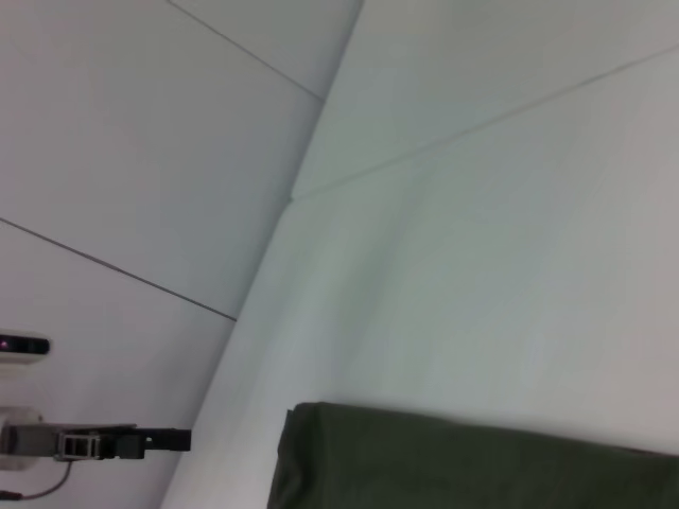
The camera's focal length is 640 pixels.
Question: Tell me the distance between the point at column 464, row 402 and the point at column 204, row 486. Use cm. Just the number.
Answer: 45.7

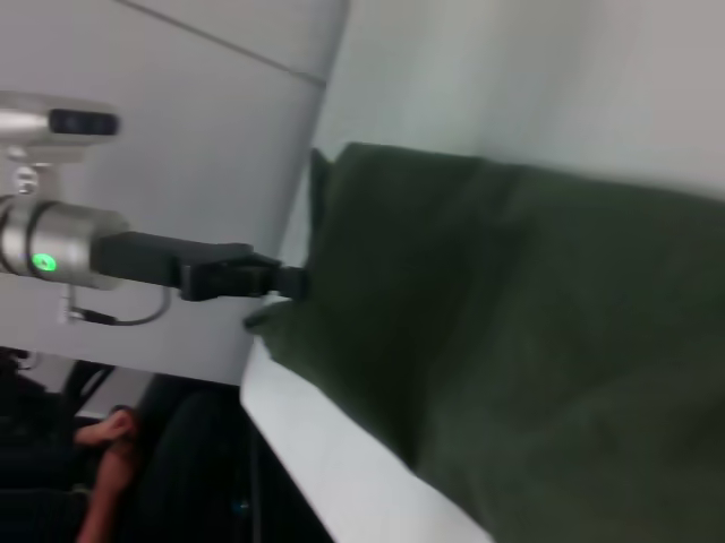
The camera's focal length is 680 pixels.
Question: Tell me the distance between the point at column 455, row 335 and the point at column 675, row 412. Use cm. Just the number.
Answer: 16.6

